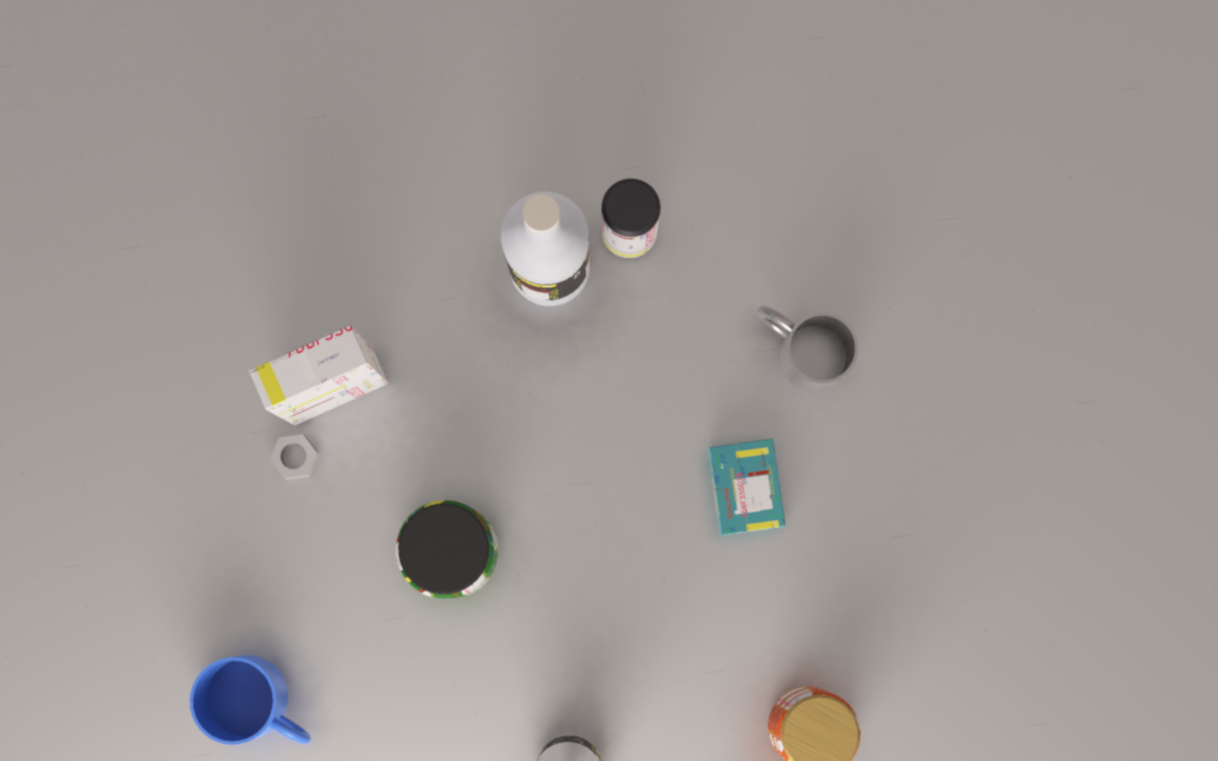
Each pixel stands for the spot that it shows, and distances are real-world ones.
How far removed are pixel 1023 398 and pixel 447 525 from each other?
55.8cm

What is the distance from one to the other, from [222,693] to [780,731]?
1.715 feet

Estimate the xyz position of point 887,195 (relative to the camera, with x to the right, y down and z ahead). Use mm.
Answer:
(265, -176, 2129)

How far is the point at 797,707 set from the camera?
6.412ft

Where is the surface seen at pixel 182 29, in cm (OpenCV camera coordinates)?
(-40.8, -33.5, 214.2)

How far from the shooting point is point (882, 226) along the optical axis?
83.70 inches

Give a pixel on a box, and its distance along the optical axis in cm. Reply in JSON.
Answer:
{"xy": [746, 487], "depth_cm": 206.8}

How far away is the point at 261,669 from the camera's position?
2010 millimetres

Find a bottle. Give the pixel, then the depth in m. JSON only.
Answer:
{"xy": [546, 247], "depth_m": 1.889}

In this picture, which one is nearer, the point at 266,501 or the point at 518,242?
the point at 518,242

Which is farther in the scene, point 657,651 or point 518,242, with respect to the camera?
point 657,651

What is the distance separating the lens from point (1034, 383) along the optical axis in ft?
6.930

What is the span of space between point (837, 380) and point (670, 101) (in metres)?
0.323

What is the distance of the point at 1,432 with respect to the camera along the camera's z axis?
6.906 ft

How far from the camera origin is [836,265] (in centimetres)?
212.2

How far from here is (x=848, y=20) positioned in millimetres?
2145

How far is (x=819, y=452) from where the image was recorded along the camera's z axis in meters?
2.106

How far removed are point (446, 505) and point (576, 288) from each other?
239 millimetres
